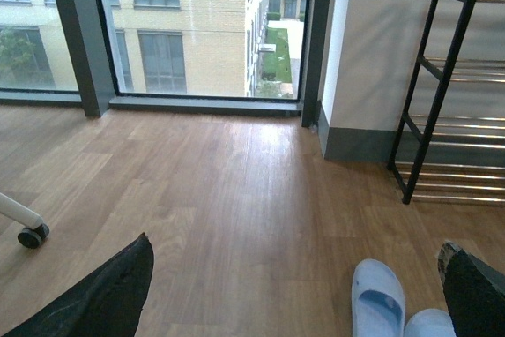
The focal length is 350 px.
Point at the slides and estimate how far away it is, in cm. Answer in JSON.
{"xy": [378, 316], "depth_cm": 61.2}
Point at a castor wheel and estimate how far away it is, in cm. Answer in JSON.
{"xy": [31, 236], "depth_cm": 77.6}
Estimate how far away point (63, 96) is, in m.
1.529
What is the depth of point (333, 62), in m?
1.052
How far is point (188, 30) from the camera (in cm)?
138.5
